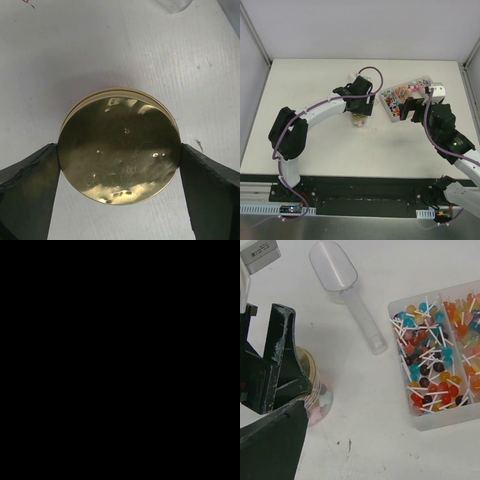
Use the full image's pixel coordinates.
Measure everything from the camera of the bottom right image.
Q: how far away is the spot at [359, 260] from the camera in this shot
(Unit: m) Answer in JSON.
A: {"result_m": 0.569}
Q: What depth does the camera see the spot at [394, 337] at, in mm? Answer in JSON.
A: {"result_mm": 463}
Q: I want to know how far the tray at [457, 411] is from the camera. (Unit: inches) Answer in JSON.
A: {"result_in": 13.3}
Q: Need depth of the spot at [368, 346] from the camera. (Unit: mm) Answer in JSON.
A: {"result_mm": 469}
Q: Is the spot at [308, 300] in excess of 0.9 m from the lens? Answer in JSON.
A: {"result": false}
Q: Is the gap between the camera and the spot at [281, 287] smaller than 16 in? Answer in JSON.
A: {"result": false}
